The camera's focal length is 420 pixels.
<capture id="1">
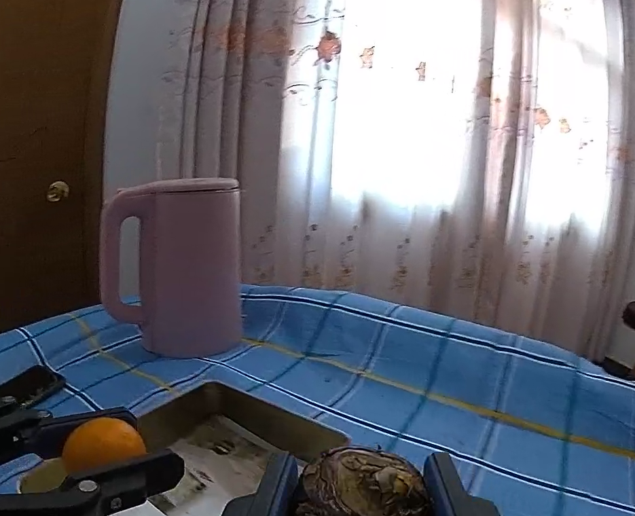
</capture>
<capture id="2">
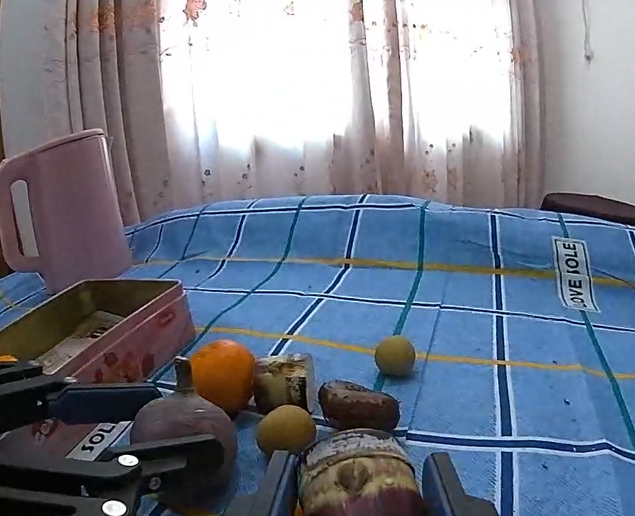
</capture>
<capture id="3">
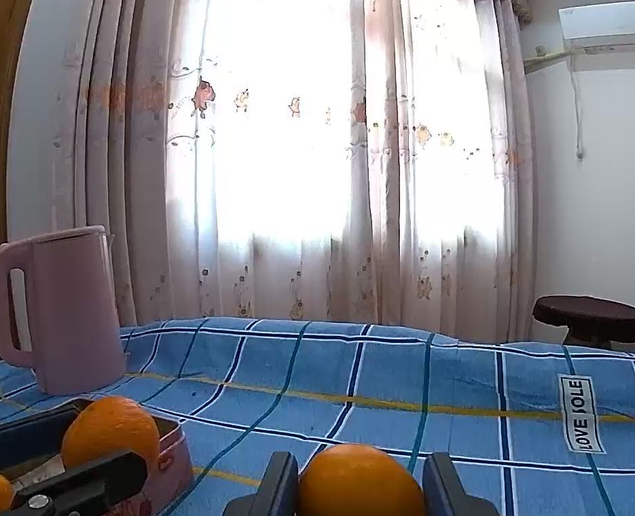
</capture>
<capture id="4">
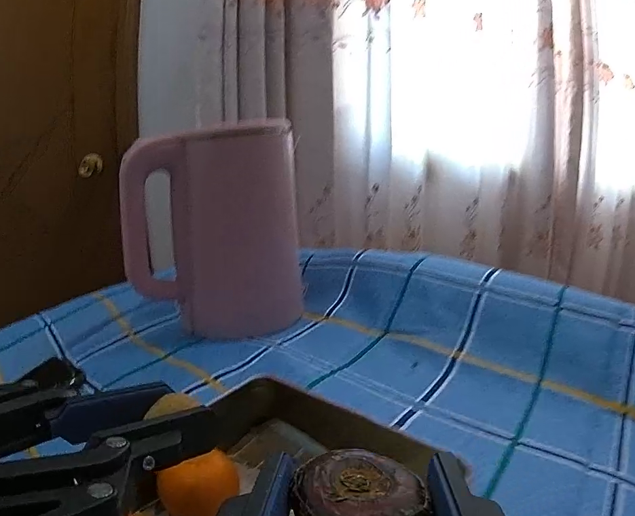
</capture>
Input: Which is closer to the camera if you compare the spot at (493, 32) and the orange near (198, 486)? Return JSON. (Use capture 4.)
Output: {"result": "orange near (198, 486)"}
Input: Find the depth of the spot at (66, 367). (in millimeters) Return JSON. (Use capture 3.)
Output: {"result_mm": 465}
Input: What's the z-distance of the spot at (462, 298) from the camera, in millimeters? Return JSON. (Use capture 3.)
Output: {"result_mm": 2018}
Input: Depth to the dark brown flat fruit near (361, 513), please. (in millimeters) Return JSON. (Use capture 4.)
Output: {"result_mm": 89}
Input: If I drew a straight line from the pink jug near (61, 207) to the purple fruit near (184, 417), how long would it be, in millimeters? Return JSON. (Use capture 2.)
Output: {"result_mm": 459}
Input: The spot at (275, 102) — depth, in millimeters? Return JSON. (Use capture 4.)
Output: {"result_mm": 959}
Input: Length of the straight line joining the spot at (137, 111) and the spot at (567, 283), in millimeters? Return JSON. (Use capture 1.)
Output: {"result_mm": 1972}
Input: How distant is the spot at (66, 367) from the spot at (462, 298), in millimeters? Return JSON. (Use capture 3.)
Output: {"result_mm": 1886}
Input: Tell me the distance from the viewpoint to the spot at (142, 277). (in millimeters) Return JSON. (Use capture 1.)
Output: {"result_mm": 494}
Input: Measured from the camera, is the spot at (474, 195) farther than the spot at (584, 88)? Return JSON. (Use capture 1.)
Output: {"result": false}
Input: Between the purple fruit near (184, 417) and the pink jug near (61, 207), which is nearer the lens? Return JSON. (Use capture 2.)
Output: {"result": "purple fruit"}
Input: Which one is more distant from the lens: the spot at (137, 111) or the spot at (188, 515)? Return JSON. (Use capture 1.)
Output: {"result": "spot at (137, 111)"}
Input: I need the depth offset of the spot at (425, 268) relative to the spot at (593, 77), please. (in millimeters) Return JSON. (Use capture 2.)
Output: {"result_mm": -1477}
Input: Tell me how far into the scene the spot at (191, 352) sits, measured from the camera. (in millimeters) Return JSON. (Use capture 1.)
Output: {"result_mm": 491}
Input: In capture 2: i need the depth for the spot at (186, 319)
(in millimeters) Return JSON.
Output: {"result_mm": 316}
